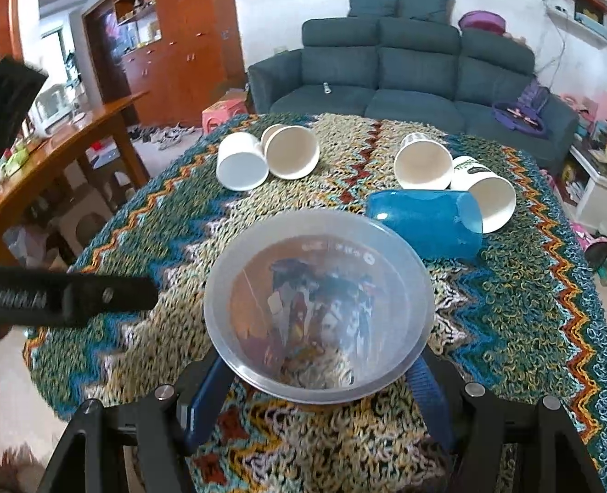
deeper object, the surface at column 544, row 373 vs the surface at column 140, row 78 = surface at column 140, row 78
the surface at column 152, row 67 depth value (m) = 2.09
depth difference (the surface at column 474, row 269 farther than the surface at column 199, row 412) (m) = 0.16
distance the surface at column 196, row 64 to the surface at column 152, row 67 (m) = 0.59
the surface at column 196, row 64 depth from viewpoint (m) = 1.97
